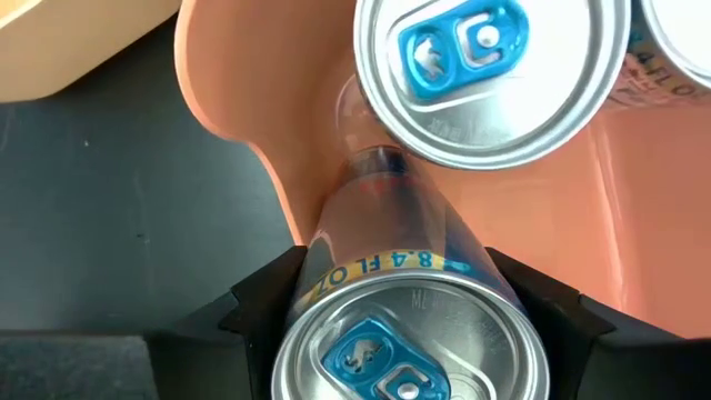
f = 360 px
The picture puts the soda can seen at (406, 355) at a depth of 66 mm.
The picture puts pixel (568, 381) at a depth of 63 mm.
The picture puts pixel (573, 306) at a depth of 69 mm.
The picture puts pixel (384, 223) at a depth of 85 mm.
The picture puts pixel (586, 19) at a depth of 72 mm.
